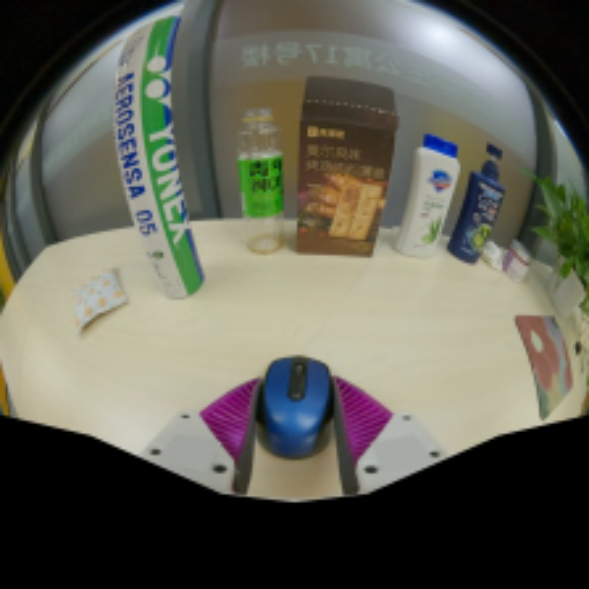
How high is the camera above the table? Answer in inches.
7.8
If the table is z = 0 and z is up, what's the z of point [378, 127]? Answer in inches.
7.7
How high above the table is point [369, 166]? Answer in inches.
5.5
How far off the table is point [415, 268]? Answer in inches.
0.0
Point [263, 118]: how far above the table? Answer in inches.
7.8
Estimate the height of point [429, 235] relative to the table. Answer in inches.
1.8
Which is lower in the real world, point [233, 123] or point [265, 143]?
point [265, 143]
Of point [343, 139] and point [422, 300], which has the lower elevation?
point [422, 300]
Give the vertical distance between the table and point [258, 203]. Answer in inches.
3.3
